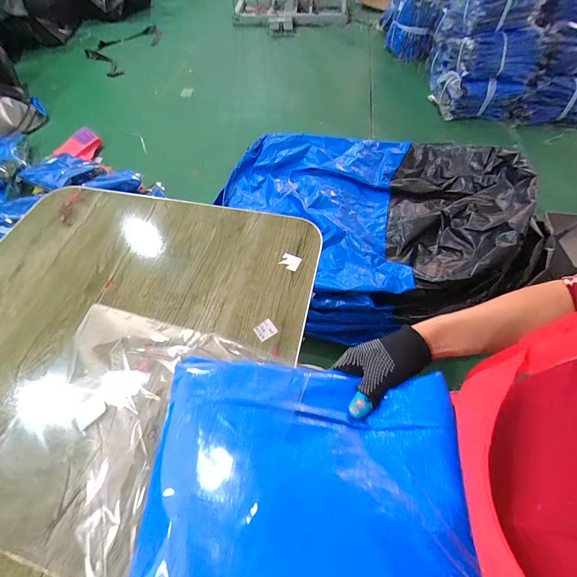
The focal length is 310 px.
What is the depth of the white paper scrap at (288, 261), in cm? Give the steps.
Edges: (281, 257), (298, 266)
Actual span ~ 3.3 cm
Span in the image = sqrt((298 - 281)**2 + (266 - 257)**2) = 19 px
Depth = focal length * actual span / span in the image = 310 * 3.3 / 19 = 53.8 cm
